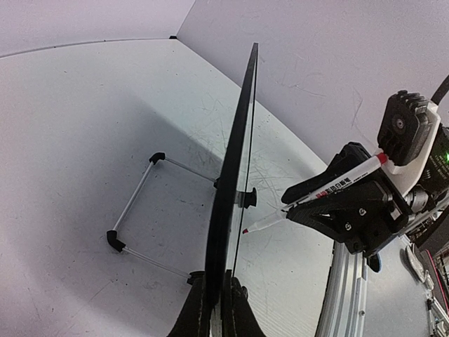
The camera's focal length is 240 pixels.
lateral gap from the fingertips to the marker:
right by 0.12 metres
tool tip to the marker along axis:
0.08 metres
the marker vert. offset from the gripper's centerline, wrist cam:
up by 0.02 metres
